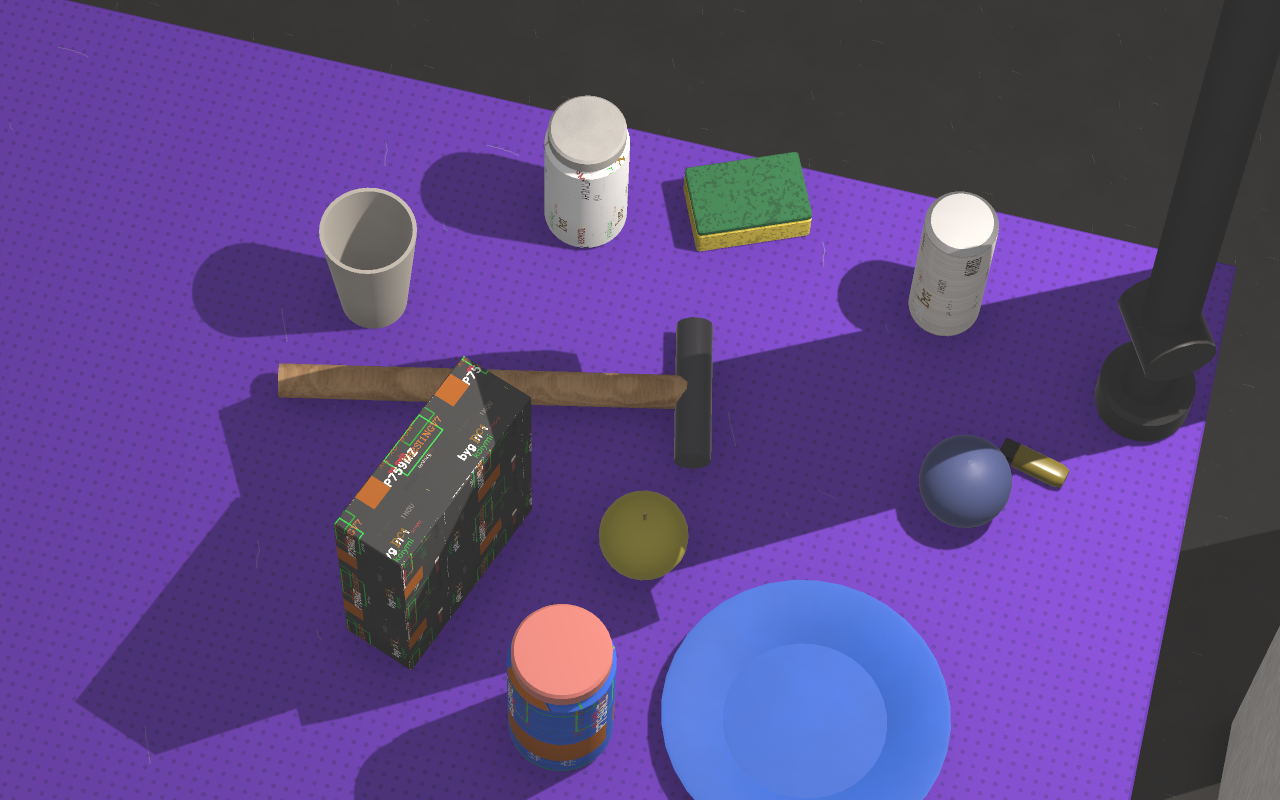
Input: How far from the camera would you say the ball at pixel x=965, y=481 is? No need to be exact. Don't use digits.
Output: two hundred fifty-seven centimetres
Input: How far does the plug at pixel x=1034, y=463 sit from the ball at pixel x=965, y=481? No need to be exact. Don't use digits.
Output: eight centimetres
Input: How far away from the viewer does the point at x=442, y=771 sit? No need to be exact. Don't use digits.
Output: two hundred fifty-three centimetres
